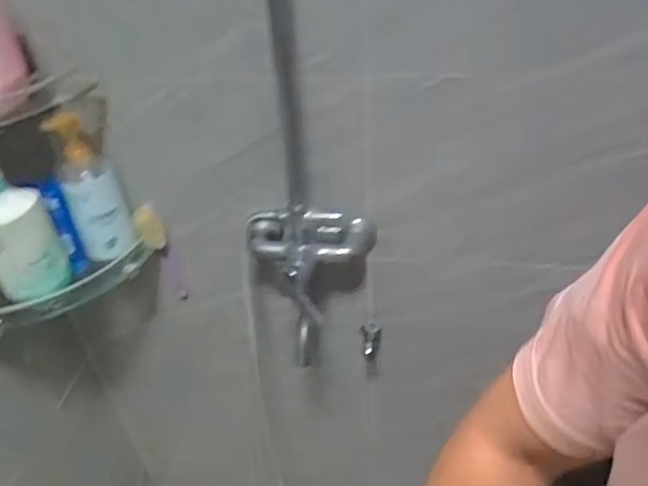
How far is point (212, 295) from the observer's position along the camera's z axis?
102.9 cm

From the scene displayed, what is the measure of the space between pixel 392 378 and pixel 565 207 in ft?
1.76

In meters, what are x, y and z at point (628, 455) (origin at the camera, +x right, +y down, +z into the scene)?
(0.157, 0.110, 0.278)

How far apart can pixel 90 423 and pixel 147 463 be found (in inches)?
7.71

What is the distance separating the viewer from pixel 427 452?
4.377ft

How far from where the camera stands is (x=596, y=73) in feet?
2.25

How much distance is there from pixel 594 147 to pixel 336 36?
41.3 centimetres

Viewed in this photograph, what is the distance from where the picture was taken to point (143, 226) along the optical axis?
860mm

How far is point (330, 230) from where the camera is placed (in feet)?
2.52

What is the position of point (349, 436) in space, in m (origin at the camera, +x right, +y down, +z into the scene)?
(0.061, 0.469, 1.299)

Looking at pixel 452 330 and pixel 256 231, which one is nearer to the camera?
pixel 256 231

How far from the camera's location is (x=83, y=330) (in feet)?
3.59

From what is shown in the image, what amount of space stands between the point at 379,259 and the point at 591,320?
59.2 centimetres

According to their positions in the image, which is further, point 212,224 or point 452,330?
point 452,330

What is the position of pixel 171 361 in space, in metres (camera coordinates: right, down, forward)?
(-0.326, 0.254, 1.153)

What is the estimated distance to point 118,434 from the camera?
1284 millimetres

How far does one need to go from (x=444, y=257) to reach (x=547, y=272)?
15.9 centimetres

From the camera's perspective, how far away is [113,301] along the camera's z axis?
103.3cm

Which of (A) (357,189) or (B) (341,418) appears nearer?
(A) (357,189)

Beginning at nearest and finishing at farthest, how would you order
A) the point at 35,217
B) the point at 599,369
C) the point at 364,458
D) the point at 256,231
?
the point at 599,369 < the point at 35,217 < the point at 256,231 < the point at 364,458

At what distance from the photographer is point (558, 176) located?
751mm

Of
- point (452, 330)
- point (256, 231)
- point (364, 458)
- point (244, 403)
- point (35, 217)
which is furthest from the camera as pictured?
point (364, 458)

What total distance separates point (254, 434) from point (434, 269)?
0.69 m
